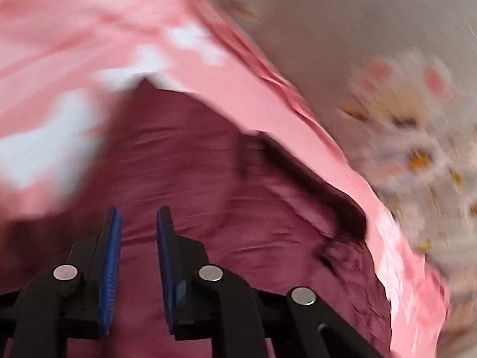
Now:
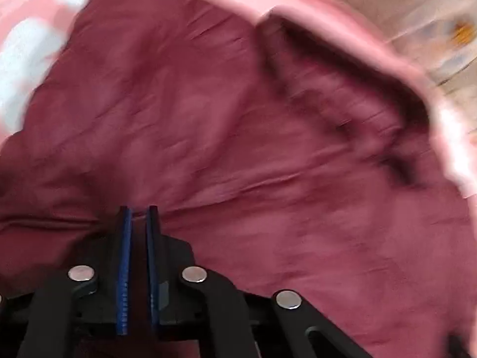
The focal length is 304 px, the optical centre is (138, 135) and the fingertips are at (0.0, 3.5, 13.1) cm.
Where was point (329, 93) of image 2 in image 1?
[287, 200]
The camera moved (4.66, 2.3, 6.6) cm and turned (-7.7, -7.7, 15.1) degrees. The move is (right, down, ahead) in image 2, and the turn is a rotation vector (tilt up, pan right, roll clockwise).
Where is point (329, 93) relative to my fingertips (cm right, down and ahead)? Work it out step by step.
Match in image 1: (287, 200)
Lens distortion: too large to triangulate
Estimated depth ≈ 19.8 cm
Right of the camera ≈ 14.7 cm
Down from the camera ≈ -3.2 cm
From the fingertips = (right, down, depth) - fingertips = (14.7, -3.2, 19.8) - (0.0, 3.5, 13.1) = (14.7, -6.7, 6.7) cm
Between the fingers? no
